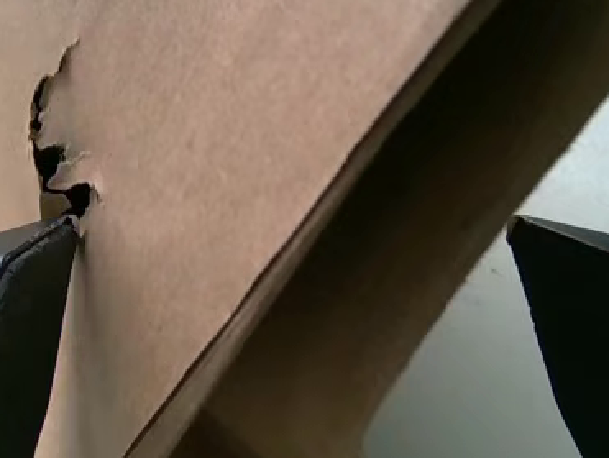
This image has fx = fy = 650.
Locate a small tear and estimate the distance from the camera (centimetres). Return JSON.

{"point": [54, 151], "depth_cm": 10.7}

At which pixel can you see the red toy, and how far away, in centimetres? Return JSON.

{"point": null, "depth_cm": null}

